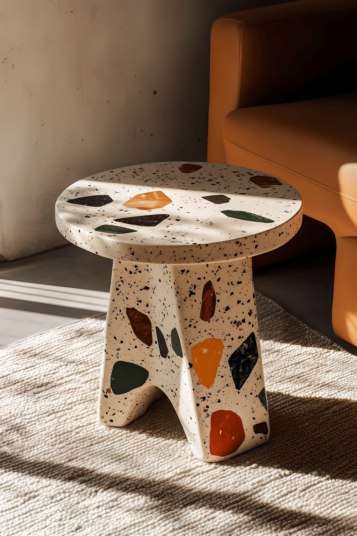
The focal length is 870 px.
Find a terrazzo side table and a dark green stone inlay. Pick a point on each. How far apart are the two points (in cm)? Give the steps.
Terrazzo side table: at (182, 292), depth ≈ 142.8 cm
Dark green stone inlay: at (243, 361), depth ≈ 149.7 cm
Offset across the image ≈ 16.0 cm
Depth offset = 149.7 - 142.8 = 6.9 cm
Distance = √(offset across the image² + depth offset²) = √(16.0² + 6.9²) = 17.4 cm
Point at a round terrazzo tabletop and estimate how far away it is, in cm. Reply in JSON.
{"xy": [180, 213], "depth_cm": 140.8}
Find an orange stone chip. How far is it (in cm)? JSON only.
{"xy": [206, 360], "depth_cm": 146.2}
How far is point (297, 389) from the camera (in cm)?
172.6
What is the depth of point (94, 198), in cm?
147.2
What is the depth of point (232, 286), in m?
1.46
